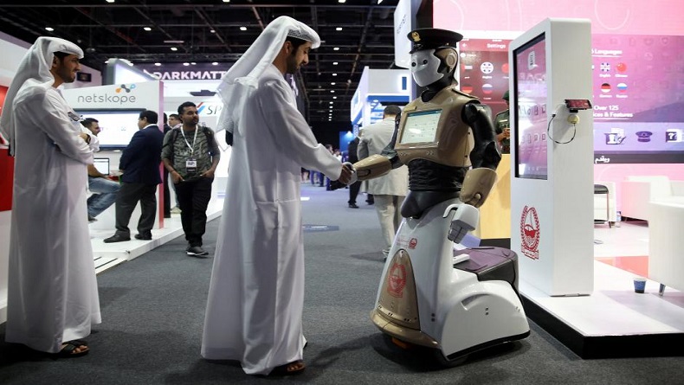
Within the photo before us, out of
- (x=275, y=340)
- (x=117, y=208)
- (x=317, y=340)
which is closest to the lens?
(x=275, y=340)

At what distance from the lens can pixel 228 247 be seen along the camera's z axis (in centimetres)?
235

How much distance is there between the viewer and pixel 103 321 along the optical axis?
10.5 ft

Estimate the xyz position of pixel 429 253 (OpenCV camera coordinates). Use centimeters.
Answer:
(44, 30, 248)

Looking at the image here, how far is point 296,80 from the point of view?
1872 cm

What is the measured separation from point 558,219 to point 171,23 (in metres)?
14.3

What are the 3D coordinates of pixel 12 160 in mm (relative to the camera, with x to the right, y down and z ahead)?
(-2201, -214, 3340)

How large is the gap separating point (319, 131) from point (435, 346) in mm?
38561

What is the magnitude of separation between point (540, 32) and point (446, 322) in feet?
6.92

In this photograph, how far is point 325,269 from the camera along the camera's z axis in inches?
190

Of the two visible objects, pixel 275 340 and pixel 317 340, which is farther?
pixel 317 340

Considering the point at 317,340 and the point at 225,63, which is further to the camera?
the point at 225,63

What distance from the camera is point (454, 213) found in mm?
2457

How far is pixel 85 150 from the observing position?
2637mm

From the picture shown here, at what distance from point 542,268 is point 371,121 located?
1042cm

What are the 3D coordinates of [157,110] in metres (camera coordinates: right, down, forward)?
(-2.53, -1.13, 6.84)

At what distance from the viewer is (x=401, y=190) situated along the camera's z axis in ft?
16.9

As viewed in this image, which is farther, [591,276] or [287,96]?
[591,276]

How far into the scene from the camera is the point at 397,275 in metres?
2.62

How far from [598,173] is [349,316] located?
5.86 metres

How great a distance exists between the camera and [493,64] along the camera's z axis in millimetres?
6570

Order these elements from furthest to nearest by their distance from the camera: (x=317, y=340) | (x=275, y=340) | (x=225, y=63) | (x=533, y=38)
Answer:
(x=225, y=63) → (x=533, y=38) → (x=317, y=340) → (x=275, y=340)

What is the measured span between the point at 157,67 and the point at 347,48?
6754mm
